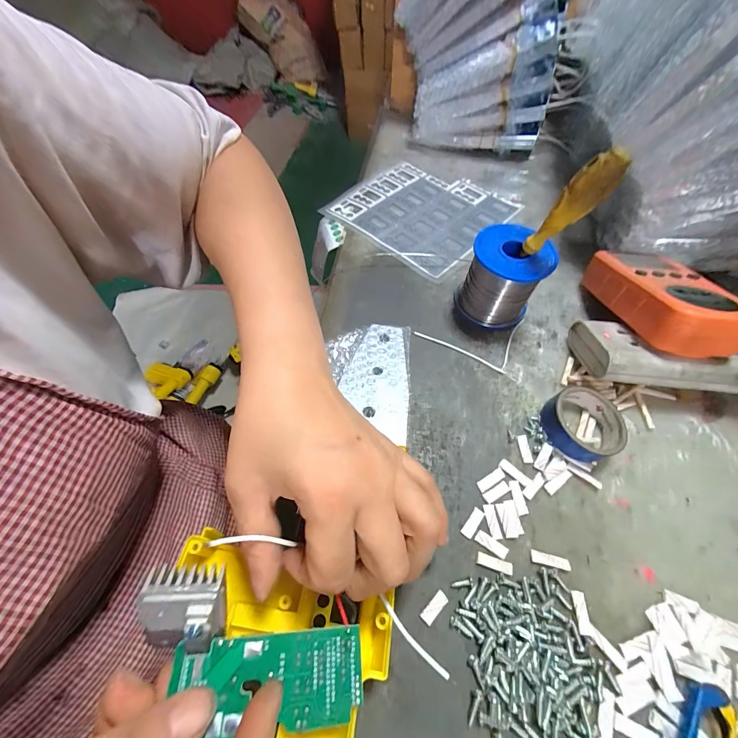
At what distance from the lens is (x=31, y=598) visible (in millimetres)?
158

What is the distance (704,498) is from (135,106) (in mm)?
438

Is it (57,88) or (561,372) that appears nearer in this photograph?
(57,88)

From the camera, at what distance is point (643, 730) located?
16.3 centimetres

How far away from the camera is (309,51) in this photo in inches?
75.57

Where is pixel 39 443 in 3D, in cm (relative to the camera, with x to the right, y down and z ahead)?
(-16.5, 3.7, 16.2)

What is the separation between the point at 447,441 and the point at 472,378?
61 millimetres

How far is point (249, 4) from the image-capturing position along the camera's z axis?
192.0 centimetres

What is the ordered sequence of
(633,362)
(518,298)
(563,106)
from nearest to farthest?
(633,362) → (518,298) → (563,106)

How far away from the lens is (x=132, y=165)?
0.18 metres

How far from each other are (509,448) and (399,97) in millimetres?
584

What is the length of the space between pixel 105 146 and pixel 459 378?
0.881 ft

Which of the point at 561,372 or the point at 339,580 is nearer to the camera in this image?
the point at 339,580

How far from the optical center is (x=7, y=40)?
14.0 cm

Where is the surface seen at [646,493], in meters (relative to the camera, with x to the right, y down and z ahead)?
(0.193, 0.086, 0.225)

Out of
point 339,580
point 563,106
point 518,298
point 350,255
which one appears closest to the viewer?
point 339,580

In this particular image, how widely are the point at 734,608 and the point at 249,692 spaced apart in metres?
0.27

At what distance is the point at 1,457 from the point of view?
15.1cm

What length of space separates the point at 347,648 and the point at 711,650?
20.2 cm

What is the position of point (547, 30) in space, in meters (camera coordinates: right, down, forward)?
(0.200, -0.380, 0.364)

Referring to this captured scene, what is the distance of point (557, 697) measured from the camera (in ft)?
0.54

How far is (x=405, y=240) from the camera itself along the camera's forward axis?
35.7cm
